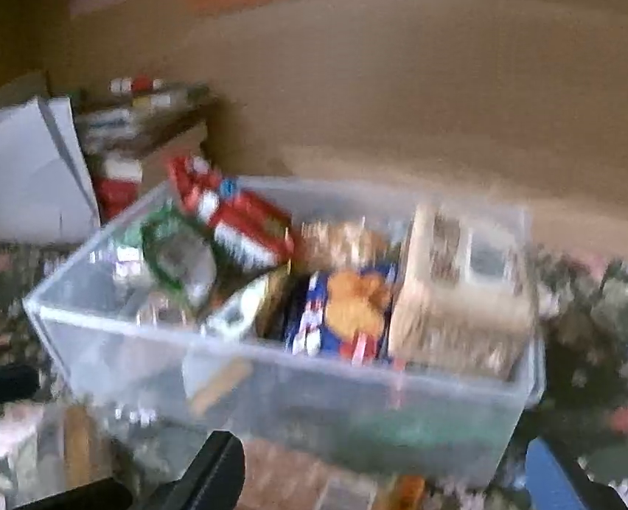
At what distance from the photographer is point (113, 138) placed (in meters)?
0.34

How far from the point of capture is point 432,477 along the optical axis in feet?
0.61

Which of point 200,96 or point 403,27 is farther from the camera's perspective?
point 200,96

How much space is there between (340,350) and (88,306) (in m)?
0.17

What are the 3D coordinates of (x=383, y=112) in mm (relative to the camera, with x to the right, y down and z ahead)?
(52, -116, 353)

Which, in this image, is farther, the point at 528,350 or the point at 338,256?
the point at 338,256

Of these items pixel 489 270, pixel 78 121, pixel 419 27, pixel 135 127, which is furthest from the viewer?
pixel 78 121

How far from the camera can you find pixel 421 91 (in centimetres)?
33.0

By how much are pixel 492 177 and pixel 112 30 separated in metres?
0.41

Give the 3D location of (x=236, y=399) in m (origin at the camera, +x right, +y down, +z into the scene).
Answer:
(-0.036, 0.064, 0.197)

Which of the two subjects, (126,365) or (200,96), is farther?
(200,96)

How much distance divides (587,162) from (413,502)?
0.27 metres

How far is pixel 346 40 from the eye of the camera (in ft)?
1.10

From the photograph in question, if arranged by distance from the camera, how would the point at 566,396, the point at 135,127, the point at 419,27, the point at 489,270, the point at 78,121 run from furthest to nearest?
the point at 78,121
the point at 135,127
the point at 419,27
the point at 566,396
the point at 489,270

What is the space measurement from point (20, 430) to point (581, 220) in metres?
0.43

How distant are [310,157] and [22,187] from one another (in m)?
0.28

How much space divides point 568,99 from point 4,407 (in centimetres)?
44.5

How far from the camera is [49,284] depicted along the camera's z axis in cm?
22.9

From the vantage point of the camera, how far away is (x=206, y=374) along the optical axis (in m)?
0.19

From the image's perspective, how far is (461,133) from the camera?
0.33 m

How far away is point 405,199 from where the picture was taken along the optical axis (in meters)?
0.29

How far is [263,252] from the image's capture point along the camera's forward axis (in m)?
0.24

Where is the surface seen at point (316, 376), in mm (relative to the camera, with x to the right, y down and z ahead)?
(1, 45, 165)
